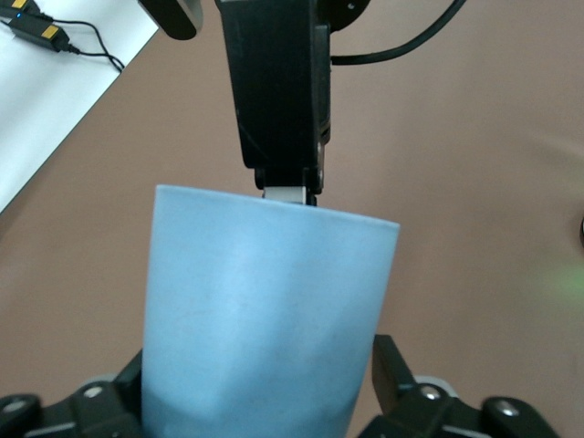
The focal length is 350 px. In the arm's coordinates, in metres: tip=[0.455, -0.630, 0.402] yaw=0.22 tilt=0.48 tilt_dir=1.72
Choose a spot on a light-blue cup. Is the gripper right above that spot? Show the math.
Light-blue cup: pixel (266, 289)
Where the gripper would land: (272, 356)
Offset right in the image ≈ 0.001 m
Offset up in the image ≈ 0.013 m
Image right, in the arm's axes = (cos(yaw), sin(yaw)) = (cos(0.22), sin(0.22)) = (0.976, 0.218)
Image up, in the arm's axes = (-sin(yaw), cos(yaw)) = (-0.218, 0.976)
Move = offset right * image right + offset up * image up = 0.001 * (0.976, 0.218) + 0.013 * (-0.218, 0.976) = (-0.002, 0.013) m
Target = tip + move = (0.455, -0.630) + (-0.002, 0.013) = (0.453, -0.617) m
Length of the move = sqrt((-0.002)^2 + 0.013^2) = 0.013 m
Lined up (within 0.02 m)? 0.013 < 0.02, so yes
